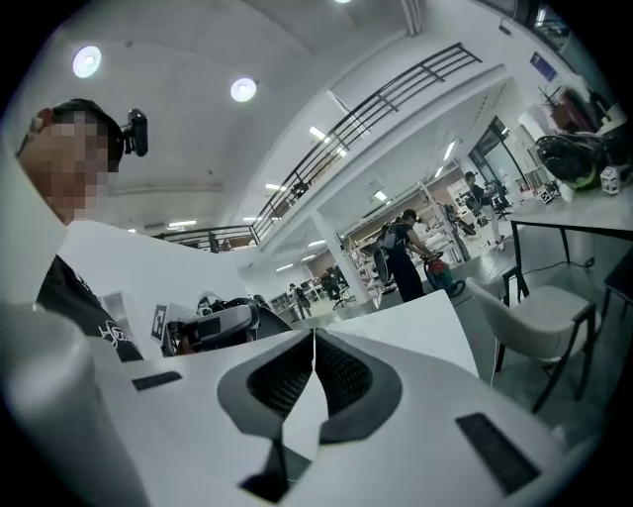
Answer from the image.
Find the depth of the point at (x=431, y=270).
Roughly 172.9 cm from the viewpoint.
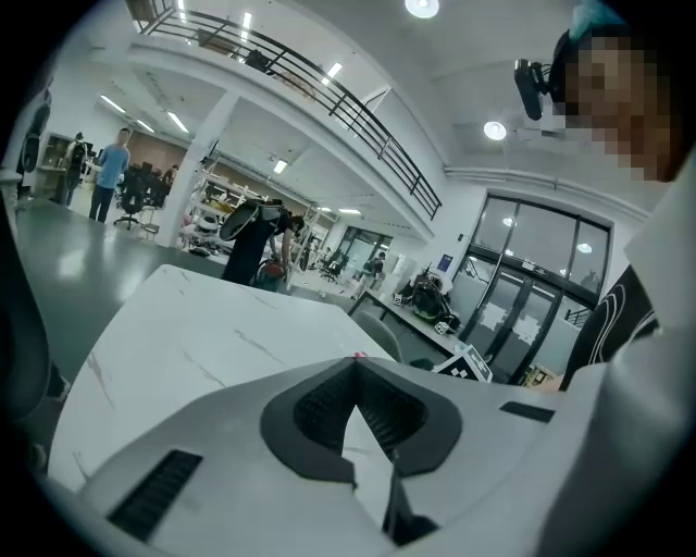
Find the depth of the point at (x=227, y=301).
Roughly 37.9 cm from the viewpoint.
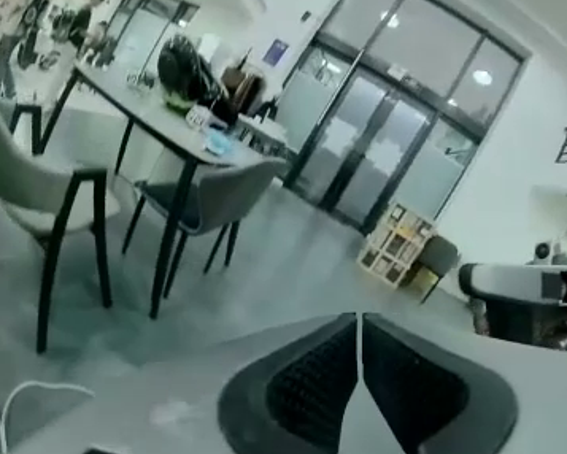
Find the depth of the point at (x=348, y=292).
Roughly 204.5 cm from the viewpoint.
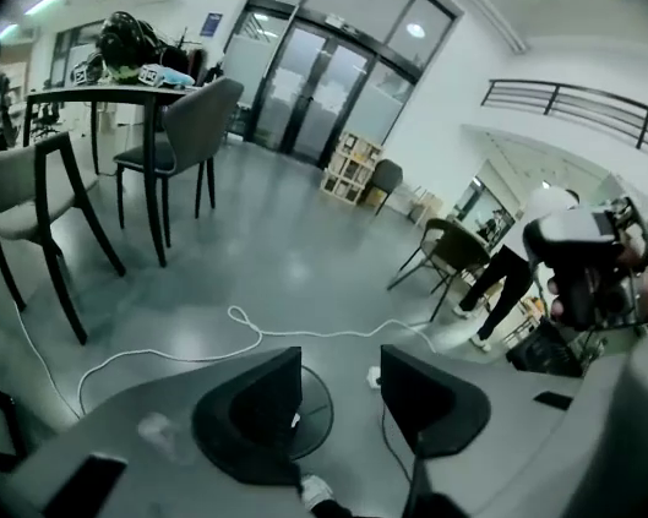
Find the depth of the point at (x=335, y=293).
Roughly 111.3 cm from the viewpoint.
